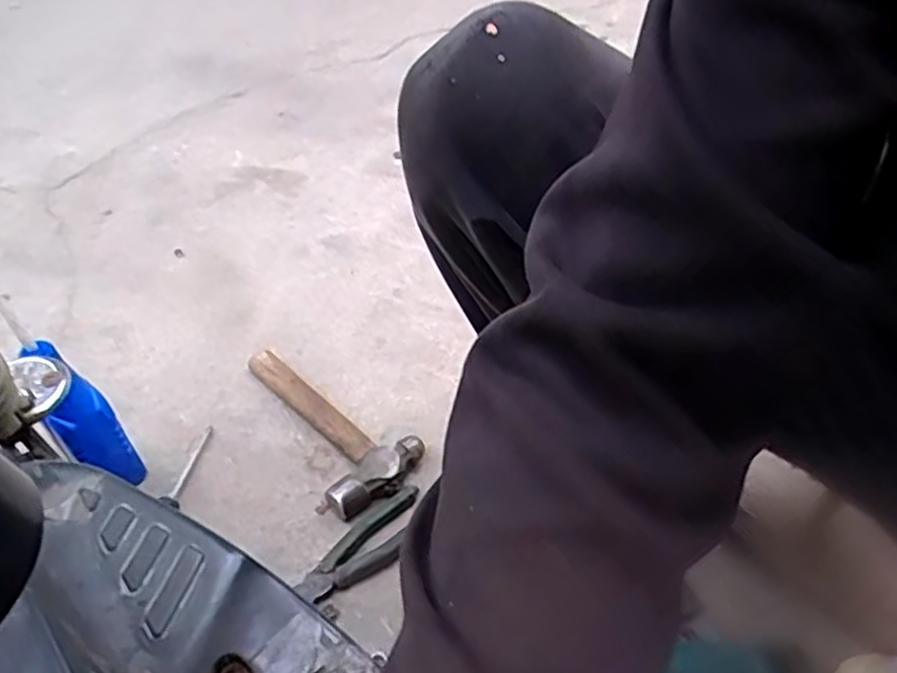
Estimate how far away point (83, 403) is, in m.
0.66
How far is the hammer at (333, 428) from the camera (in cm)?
77.4
